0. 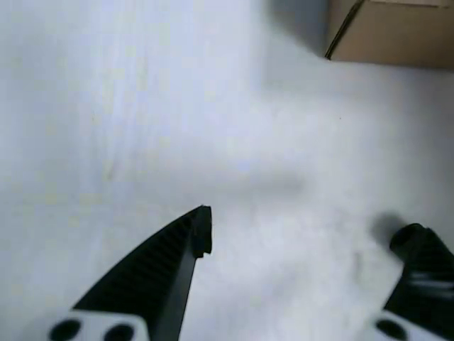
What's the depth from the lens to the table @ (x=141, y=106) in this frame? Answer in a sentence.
From the lens, the table @ (x=141, y=106) is about 17.0 cm away.
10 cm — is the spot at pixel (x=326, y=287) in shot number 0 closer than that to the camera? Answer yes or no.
No.
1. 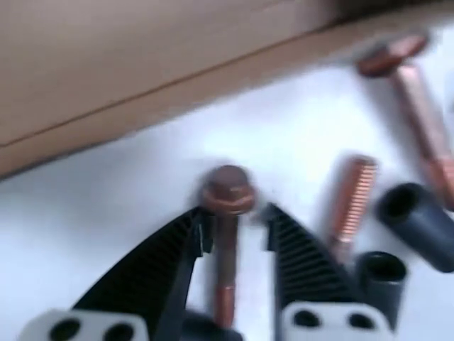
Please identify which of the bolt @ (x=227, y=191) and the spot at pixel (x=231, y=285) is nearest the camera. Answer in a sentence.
Between the bolt @ (x=227, y=191) and the spot at pixel (x=231, y=285), the lens is nearest to the bolt @ (x=227, y=191).
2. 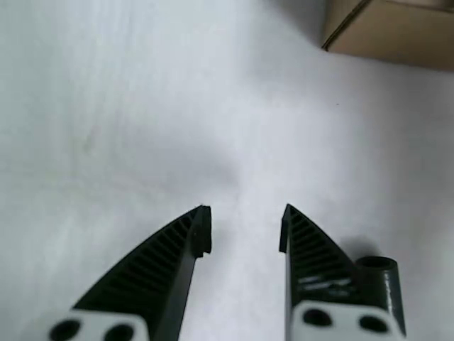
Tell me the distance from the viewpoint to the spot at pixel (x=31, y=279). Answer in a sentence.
Seen from the camera, the spot at pixel (x=31, y=279) lies at a depth of 15.4 cm.
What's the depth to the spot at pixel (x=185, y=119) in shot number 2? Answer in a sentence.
As far as I can tell, the spot at pixel (x=185, y=119) in shot number 2 is 15.5 cm from the camera.
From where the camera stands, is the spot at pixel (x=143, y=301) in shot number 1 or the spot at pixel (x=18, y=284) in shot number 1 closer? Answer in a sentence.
Between the spot at pixel (x=143, y=301) in shot number 1 and the spot at pixel (x=18, y=284) in shot number 1, the one closer to the camera is the spot at pixel (x=143, y=301) in shot number 1.
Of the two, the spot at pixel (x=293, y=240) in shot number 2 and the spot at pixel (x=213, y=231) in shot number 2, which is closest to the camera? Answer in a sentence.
Looking at the spot at pixel (x=293, y=240) in shot number 2 and the spot at pixel (x=213, y=231) in shot number 2, what sits nearer the lens is the spot at pixel (x=293, y=240) in shot number 2.
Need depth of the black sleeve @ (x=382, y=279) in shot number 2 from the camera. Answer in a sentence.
The z-distance from the camera to the black sleeve @ (x=382, y=279) in shot number 2 is 14.0 cm.
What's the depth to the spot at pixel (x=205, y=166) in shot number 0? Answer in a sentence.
The estimated depth of the spot at pixel (x=205, y=166) in shot number 0 from the camera is 16.5 cm.
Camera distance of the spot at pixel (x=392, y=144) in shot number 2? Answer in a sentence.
The camera sees the spot at pixel (x=392, y=144) in shot number 2 at a depth of 15.6 cm.
